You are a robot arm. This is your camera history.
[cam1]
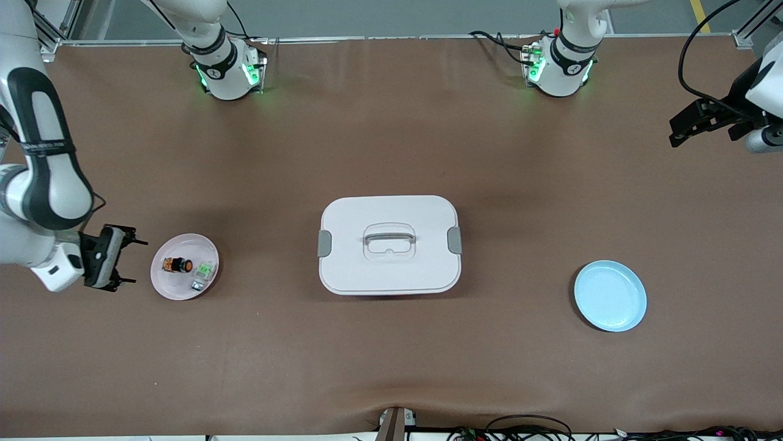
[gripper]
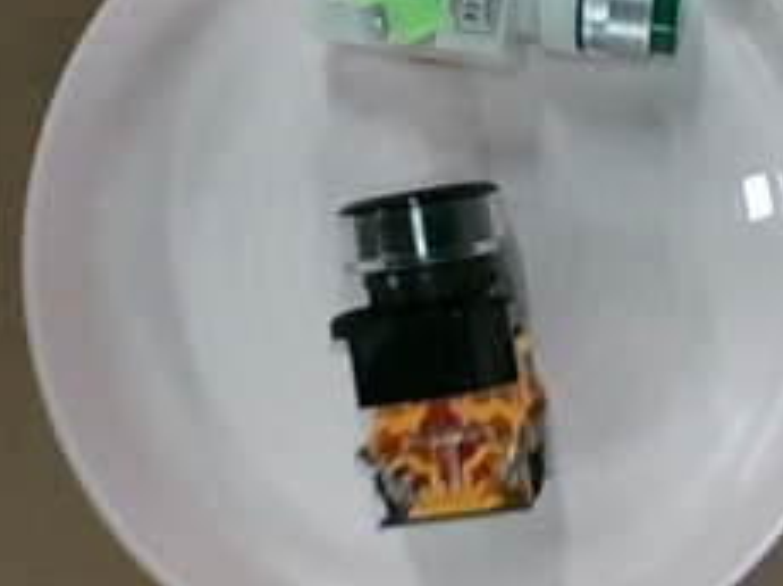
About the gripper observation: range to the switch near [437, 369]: 26.5 cm.
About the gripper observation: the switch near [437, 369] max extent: 6.5 cm.
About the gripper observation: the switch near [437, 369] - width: 3.7 cm.
